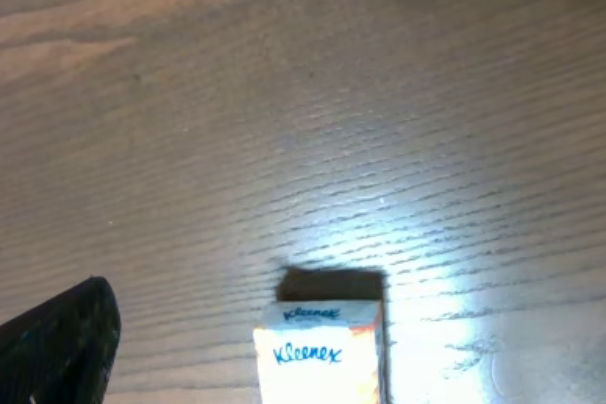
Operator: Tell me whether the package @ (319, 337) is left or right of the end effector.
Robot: left
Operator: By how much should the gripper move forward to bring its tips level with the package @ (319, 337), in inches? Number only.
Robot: 3.3
